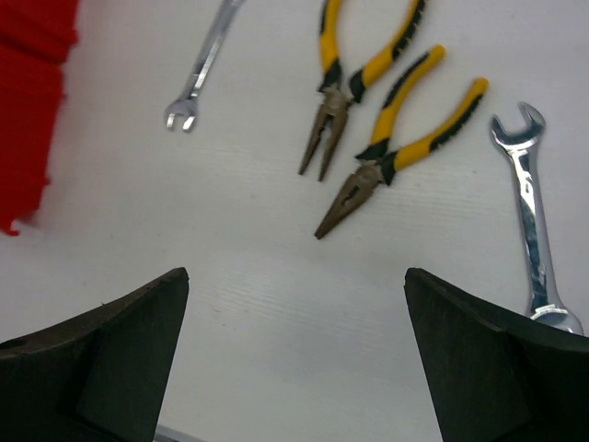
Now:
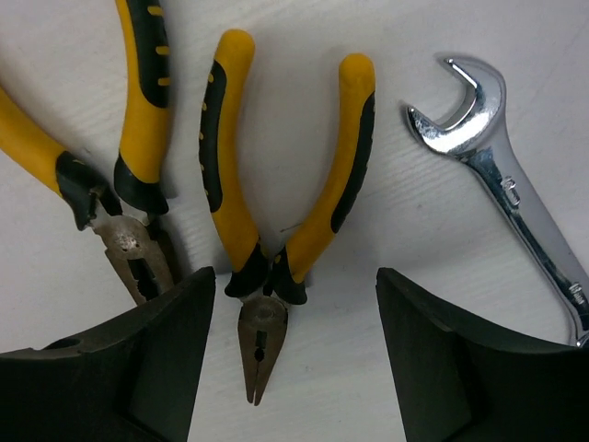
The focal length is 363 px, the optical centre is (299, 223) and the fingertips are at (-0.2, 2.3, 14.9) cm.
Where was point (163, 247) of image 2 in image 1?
[344, 118]
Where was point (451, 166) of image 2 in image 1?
[502, 157]
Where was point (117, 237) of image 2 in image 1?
[332, 100]
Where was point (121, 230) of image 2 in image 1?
[336, 98]
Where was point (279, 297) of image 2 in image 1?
[380, 171]
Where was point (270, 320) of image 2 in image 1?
[366, 183]
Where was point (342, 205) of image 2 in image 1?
[440, 138]
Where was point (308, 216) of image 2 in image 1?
[418, 141]
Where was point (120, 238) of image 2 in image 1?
[332, 102]
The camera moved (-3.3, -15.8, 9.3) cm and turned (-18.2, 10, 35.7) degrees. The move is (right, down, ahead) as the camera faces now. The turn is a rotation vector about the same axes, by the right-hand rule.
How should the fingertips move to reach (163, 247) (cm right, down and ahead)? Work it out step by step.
Match in image 1: (344, 118)
Lens distortion: small
Corrected for the turn = (344, 118) rotated by (18.2, -10, -35.7) degrees = (165, -6)
Shift in y = -6 − 247 = -253 px
Pixels from centre = -6 − 223 = -229 px
Depth = (focal length × move down − pixels from centre × move ahead) / shift = (363 × (-15.8) − (-229) × 9.3) / (-253) = (-5735.4 − (-2129.7)) / (-253) = -3605.7 / (-253) = 14.3 cm
Right of the camera = (x − centre x) × depth / focal length = (163 − 299) × 14.3 / 363 = -5.4 cm
Down from the camera = (y − centre y) × depth / focal length = (247 − 223) × 14.3 / 363 = 0.9 cm
Offset = (right, down, depth) − fingertips = (-5.4, 0.9, 14.3) − (-0.2, 2.3, 14.9) = (-5.2, -1.4, -0.6) cm
Would the fingertips close on that exact spot? no
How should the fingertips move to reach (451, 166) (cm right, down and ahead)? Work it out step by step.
Match in image 1: (502, 157)
Lens distortion: small
Corrected for the turn = (502, 157) rotated by (18.2, -10, -35.7) degrees = (336, -61)
Shift in y = -61 − 166 = -227 px
Pixels from centre = -61 − 223 = -284 px
Depth = (focal length × move down − pixels from centre × move ahead) / shift = (363 × (-15.8) − (-284) × 9.3) / (-227) = (-5735.4 − (-2641.2)) / (-227) = -3094.2 / (-227) = 13.6 cm
Right of the camera = (x − centre x) × depth / focal length = (451 − 299) × 13.6 / 363 = 5.7 cm
Down from the camera = (y − centre y) × depth / focal length = (166 − 223) × 13.6 / 363 = -2.1 cm
Offset = (right, down, depth) − fingertips = (5.7, -2.1, 13.6) − (-0.2, 2.3, 14.9) = (5.9, -4.4, -1.3) cm
Would the fingertips close on that exact spot? no
